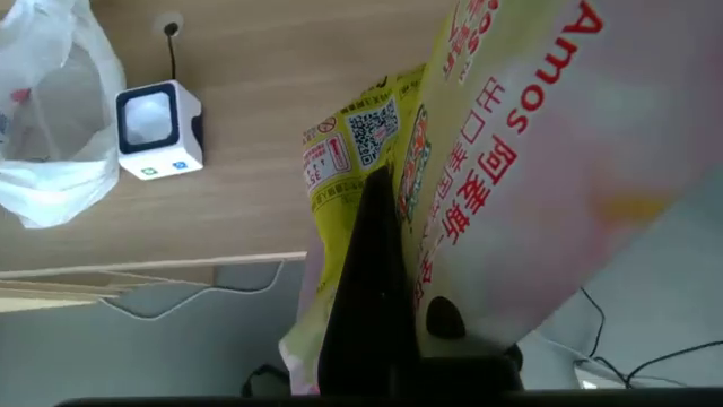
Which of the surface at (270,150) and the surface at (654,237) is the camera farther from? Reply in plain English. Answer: The surface at (654,237).
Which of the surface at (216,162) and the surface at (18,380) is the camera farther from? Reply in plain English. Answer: The surface at (18,380).
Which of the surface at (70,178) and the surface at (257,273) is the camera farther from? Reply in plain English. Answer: The surface at (257,273).
